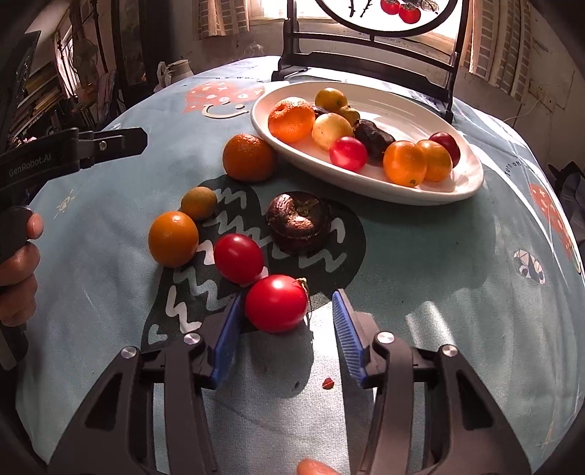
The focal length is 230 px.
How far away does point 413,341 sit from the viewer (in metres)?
0.106

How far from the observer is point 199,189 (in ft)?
0.506

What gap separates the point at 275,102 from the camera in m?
0.233

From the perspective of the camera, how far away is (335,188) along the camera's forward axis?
178 millimetres

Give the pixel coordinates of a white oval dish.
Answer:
(464, 183)

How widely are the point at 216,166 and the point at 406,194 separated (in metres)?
0.166

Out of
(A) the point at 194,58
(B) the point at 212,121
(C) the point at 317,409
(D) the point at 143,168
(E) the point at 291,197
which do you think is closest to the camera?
(C) the point at 317,409

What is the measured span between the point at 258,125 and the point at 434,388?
0.200 meters

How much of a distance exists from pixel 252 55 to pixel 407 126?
100.1 centimetres

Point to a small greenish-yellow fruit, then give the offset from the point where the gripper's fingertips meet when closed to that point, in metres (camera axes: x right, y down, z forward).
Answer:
[199, 203], offset (-0.066, -0.062, 0.022)

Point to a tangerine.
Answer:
(249, 158)

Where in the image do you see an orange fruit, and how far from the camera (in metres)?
(173, 238), 0.123 metres

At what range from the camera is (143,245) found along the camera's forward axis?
0.149 meters

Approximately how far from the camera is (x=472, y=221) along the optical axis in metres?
0.155

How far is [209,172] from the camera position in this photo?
0.640 feet

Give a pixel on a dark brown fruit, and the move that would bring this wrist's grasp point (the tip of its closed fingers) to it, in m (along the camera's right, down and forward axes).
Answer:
(299, 221), offset (0.005, -0.047, 0.006)

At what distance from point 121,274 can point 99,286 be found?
0.083ft

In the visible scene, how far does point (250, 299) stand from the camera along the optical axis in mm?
107

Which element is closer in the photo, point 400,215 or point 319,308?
point 319,308

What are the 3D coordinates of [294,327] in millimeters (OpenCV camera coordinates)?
(3, 50, 118)

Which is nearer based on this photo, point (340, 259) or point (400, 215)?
point (340, 259)

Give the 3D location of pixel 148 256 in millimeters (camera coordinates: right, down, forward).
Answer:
(-106, 14, 144)
